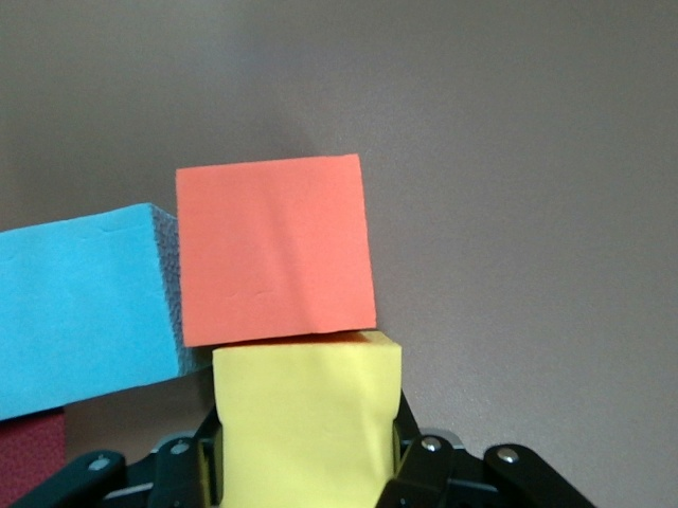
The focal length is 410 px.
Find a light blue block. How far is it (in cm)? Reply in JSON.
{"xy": [90, 296], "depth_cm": 13.2}
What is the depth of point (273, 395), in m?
0.13
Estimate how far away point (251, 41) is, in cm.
21.1
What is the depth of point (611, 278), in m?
0.20
